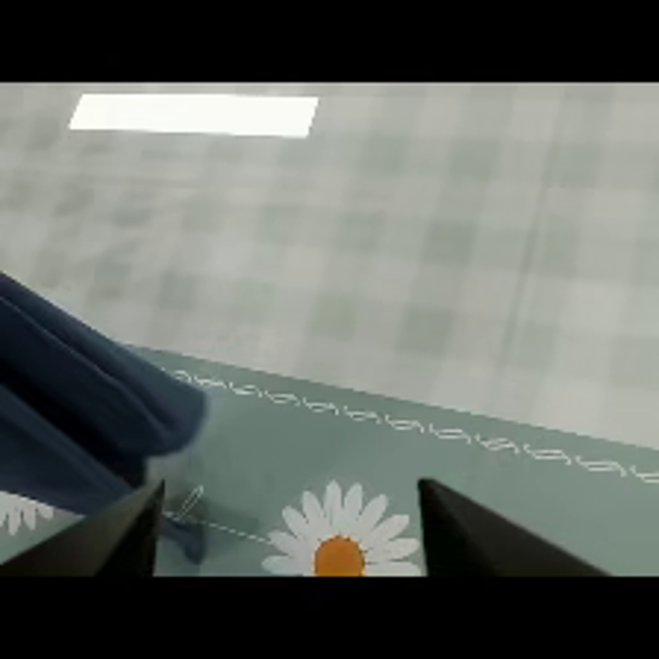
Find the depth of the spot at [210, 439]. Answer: 0.57 metres.
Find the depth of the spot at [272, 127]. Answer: 0.65 metres.
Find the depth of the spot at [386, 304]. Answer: 0.56 metres.
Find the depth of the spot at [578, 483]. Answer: 0.46 metres.
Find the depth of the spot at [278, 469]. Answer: 0.54 metres.
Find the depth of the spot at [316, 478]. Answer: 0.53 metres.
